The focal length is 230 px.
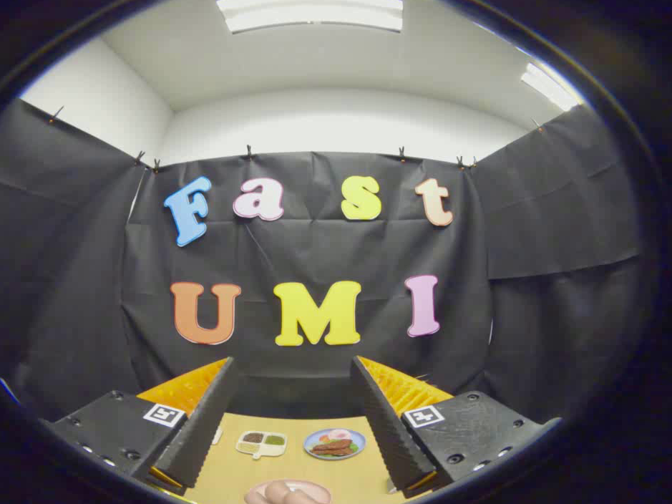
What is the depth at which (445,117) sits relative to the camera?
5.750 feet

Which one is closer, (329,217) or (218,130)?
(329,217)

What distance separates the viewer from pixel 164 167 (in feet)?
2.994

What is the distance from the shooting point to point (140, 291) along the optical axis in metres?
0.716

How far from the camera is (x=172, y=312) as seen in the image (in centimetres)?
77.6

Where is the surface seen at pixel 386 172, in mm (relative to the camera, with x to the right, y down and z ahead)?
(289, -491, 1172)

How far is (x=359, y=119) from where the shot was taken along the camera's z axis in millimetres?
1624

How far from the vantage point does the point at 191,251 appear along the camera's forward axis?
2.844 feet

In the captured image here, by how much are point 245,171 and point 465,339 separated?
146.8 centimetres

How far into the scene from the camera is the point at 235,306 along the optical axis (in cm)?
84.5

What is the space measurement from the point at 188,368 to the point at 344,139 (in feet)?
6.243

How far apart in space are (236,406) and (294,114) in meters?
2.312

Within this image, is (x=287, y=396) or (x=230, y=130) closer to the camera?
(x=287, y=396)

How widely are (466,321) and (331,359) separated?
691mm

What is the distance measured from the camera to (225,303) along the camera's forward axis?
835mm

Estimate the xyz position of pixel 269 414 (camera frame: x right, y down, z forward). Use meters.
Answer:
(-0.255, 0.815, 0.730)

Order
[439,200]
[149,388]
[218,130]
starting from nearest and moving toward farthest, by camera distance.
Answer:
[149,388] → [439,200] → [218,130]

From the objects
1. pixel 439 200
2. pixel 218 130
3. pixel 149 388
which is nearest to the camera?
pixel 149 388

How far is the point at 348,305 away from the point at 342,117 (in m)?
1.682

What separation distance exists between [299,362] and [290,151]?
3.918ft

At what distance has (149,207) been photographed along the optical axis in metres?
0.828

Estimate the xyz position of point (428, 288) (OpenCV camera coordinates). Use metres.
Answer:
(0.432, 0.189, 0.995)

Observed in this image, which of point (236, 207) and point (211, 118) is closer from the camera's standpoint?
point (236, 207)
